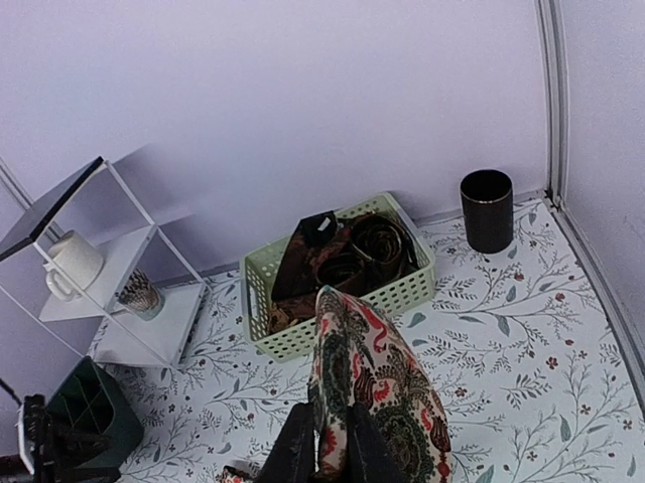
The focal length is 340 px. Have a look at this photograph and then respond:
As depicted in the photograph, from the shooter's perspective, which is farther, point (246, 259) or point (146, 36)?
point (246, 259)

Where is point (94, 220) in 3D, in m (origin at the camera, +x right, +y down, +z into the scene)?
(-0.570, -0.046, 0.721)

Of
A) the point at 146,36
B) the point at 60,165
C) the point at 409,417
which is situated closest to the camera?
the point at 409,417

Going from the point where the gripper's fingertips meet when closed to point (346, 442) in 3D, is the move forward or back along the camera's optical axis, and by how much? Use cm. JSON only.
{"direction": "back", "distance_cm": 2.3}

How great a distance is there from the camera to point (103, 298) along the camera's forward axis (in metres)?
0.468

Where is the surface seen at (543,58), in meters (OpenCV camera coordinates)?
(0.353, -0.291, 0.422)

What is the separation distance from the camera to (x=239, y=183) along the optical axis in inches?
24.86

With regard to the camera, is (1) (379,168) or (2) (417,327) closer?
(2) (417,327)

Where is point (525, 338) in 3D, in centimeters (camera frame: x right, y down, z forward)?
(27.1, 13.4, 39.5)

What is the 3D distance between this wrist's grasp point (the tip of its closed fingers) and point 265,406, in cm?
43.6

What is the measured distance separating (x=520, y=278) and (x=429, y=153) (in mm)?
259

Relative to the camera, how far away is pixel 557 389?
12.88 inches

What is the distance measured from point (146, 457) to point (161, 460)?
0.038m

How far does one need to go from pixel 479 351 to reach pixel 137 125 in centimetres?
67.7

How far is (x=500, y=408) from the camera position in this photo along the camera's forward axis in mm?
347

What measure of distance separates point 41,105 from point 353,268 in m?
0.713

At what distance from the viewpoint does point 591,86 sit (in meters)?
0.352

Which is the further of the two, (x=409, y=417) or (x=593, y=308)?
(x=593, y=308)

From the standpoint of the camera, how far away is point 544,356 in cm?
36.5

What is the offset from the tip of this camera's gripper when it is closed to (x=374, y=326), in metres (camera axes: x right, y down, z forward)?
(0.019, -0.017, 0.040)

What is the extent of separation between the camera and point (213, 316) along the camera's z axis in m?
0.658

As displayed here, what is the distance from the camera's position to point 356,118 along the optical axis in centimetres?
53.3

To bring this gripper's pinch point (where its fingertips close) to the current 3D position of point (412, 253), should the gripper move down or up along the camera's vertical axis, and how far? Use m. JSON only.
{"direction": "up", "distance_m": 0.031}

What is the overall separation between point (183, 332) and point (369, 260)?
37.7 cm

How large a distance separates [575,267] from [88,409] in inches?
35.00

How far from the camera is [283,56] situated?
1.541 ft

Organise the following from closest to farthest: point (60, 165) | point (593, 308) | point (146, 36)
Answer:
point (593, 308), point (146, 36), point (60, 165)
